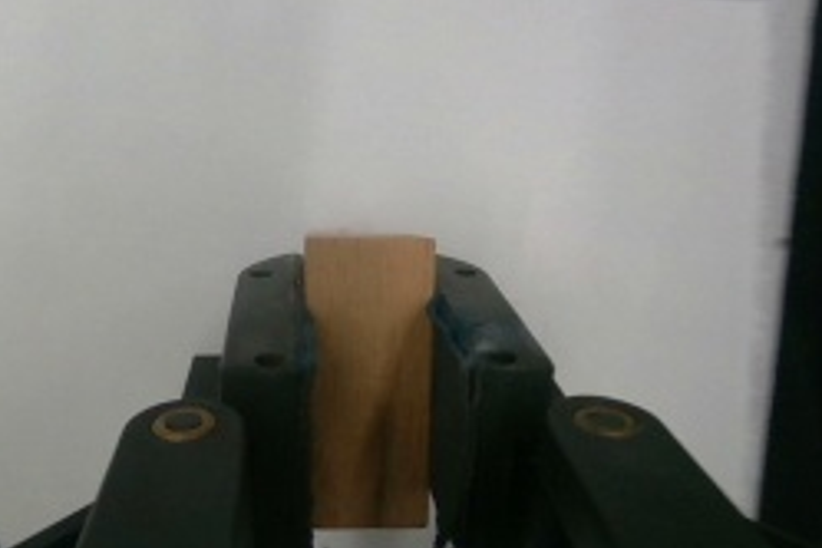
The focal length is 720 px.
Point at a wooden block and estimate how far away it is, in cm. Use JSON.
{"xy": [371, 272], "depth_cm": 9.3}
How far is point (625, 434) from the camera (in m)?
0.075
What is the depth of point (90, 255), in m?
0.119
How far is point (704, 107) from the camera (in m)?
0.118
